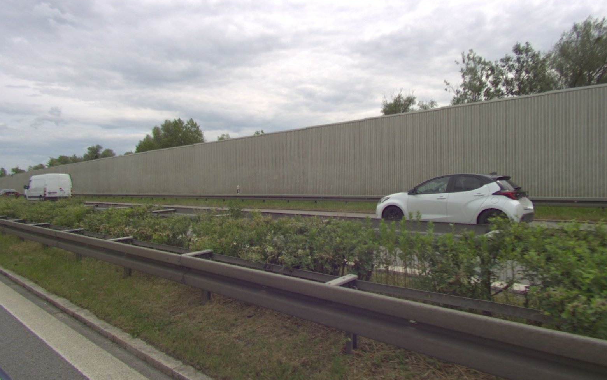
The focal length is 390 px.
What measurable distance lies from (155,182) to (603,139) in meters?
32.2

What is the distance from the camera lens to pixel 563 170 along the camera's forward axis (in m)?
14.2

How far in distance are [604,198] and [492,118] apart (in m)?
8.86

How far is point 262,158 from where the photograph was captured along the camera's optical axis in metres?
25.1

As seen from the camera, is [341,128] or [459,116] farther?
[341,128]

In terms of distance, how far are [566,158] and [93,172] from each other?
46.3 meters

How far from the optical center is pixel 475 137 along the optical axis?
1615 centimetres

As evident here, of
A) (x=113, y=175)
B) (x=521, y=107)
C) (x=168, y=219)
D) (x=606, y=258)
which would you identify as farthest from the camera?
(x=113, y=175)

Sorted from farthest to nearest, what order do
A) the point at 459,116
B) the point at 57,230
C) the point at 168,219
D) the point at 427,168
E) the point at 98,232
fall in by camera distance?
1. the point at 427,168
2. the point at 459,116
3. the point at 98,232
4. the point at 57,230
5. the point at 168,219

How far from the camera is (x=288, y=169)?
928 inches

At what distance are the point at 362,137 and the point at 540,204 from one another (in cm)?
1221

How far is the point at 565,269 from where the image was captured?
244 centimetres

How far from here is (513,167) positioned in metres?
15.3

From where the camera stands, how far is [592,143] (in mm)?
13569

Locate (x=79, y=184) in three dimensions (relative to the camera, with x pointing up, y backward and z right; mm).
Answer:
(417, -30523, -17578)

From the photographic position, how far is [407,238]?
339 cm

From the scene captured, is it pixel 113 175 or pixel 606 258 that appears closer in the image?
pixel 606 258

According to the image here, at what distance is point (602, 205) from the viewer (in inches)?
295

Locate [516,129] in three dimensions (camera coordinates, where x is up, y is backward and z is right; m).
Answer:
(2.29, -15.16, 8.35)

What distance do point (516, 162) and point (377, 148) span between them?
632cm

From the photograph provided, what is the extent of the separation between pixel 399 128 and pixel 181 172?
1990 cm

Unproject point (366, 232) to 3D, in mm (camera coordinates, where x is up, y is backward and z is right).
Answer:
(-405, -3861, 630)

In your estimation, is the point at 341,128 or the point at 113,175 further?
the point at 113,175
